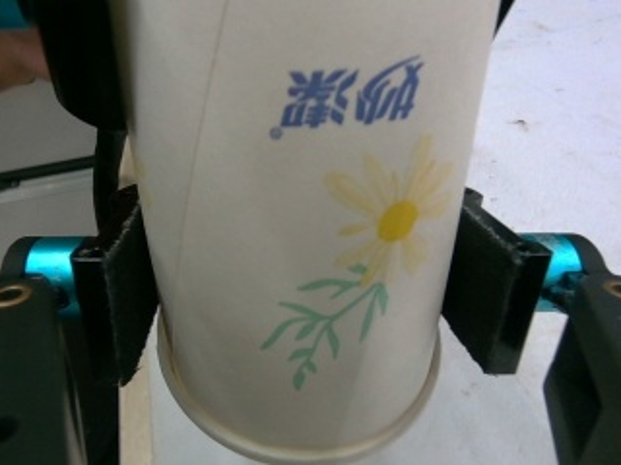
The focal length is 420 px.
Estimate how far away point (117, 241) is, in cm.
7.9
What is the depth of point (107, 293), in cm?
7.6
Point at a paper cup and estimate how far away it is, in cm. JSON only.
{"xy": [305, 99], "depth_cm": 5.6}
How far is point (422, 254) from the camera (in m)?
0.073
